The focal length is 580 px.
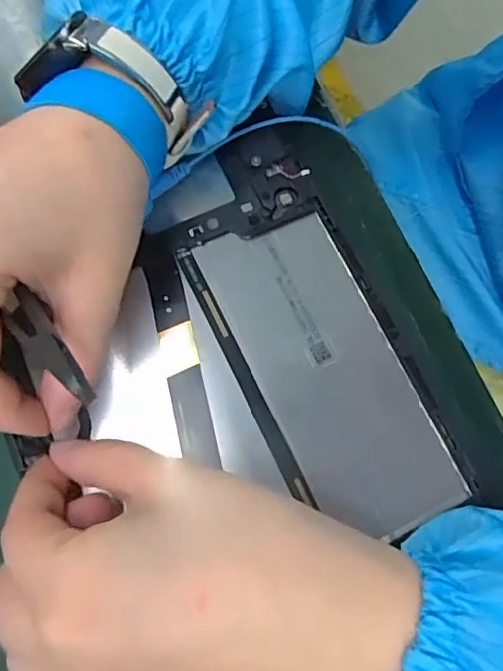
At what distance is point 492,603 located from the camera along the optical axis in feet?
0.498

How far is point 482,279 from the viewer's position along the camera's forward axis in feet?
1.287

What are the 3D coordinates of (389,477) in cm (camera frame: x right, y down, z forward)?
(5.3, 5.3, 21.7)

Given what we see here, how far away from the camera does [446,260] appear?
1.326 ft

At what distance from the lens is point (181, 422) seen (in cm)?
22.4

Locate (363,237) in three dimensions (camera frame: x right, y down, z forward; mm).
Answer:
(53, -47, 263)

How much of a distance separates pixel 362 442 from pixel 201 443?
0.201ft

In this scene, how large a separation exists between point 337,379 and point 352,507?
0.048 metres

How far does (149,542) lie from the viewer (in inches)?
6.37

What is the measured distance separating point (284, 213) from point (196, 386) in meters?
0.083

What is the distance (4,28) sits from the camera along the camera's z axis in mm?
302

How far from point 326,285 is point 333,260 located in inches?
0.45

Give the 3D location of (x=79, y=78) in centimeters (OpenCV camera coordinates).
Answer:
(-5.9, -9.2, 20.3)

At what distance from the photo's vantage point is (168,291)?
23.8 centimetres

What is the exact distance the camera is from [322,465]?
0.711ft

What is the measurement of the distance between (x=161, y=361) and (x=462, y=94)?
1.080 ft

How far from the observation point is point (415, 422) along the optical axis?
0.221m
